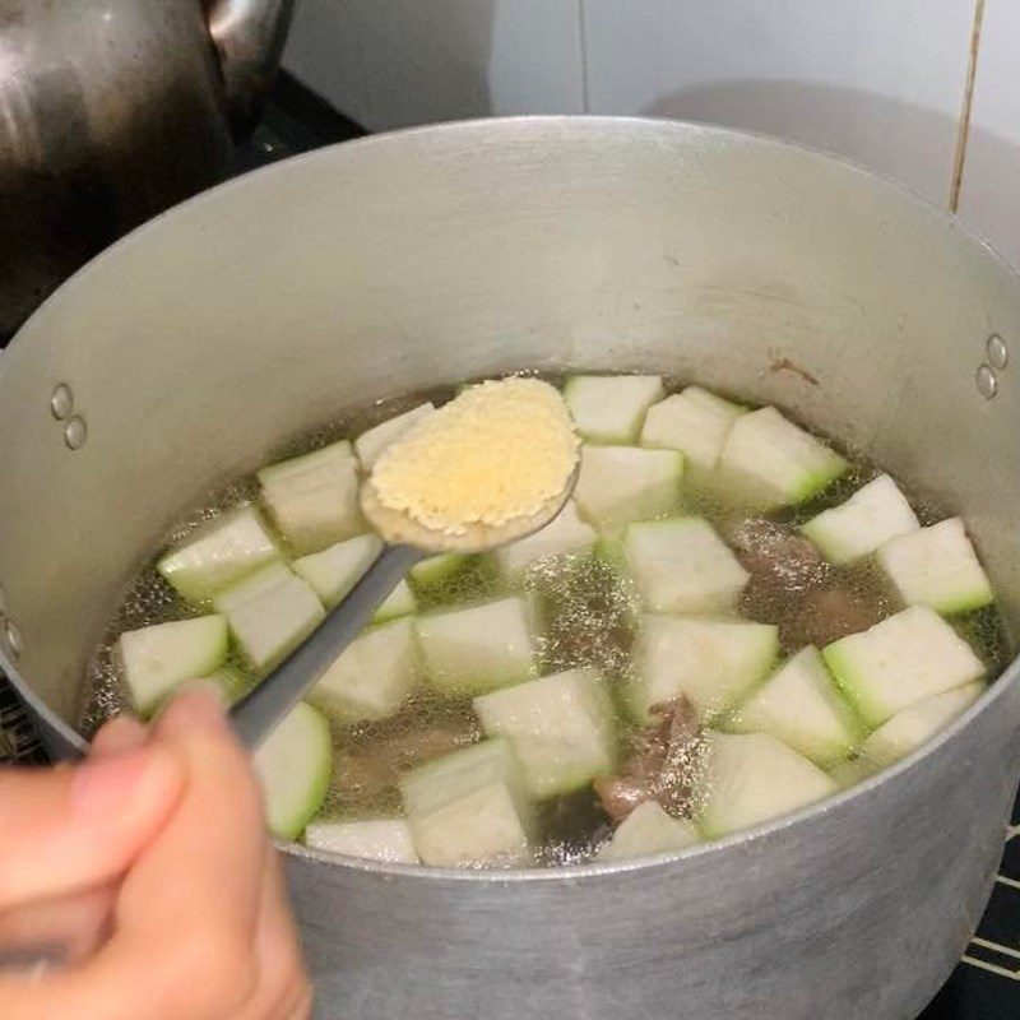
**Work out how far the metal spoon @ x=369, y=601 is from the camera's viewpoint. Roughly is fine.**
Roughly 49 cm.

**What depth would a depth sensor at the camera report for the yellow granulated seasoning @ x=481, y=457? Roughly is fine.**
Roughly 53 cm.

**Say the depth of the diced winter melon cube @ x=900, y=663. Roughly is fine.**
Roughly 50 cm.

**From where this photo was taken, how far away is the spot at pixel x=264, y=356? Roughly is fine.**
Roughly 57 cm.

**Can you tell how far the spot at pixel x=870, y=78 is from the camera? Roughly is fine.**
Roughly 53 cm.

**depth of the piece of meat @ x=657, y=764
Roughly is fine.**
Roughly 49 cm.

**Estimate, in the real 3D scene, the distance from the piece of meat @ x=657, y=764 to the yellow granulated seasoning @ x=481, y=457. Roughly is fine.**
Roughly 9 cm.

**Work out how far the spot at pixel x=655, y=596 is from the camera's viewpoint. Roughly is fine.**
Roughly 53 cm.

